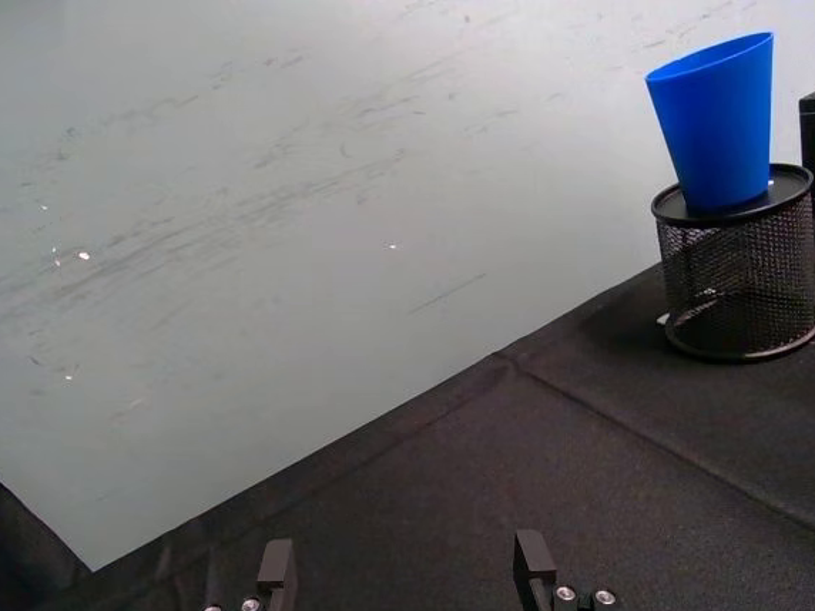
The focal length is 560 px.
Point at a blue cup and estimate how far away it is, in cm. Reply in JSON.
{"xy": [715, 120], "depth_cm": 30.2}
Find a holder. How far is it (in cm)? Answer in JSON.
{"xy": [737, 269], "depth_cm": 32.7}
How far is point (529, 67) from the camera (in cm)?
68.2
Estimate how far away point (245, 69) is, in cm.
59.1
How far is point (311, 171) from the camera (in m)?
0.643
